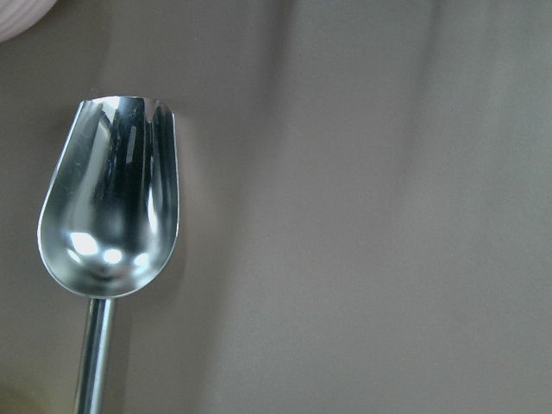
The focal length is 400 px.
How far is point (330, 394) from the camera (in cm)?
31.3
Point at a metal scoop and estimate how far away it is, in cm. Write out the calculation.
Position in the image: (109, 208)
Edges: (37, 231), (161, 271)
Size in pixels = √((161 − 37)² + (271 − 231)²) = 130 px
Real size ≈ 8.8 cm
Depth = focal length × real size / size in pixels = 400 × 8.8 / 130 = 27.1 cm
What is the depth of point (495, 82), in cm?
28.9
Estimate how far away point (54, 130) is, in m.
0.304
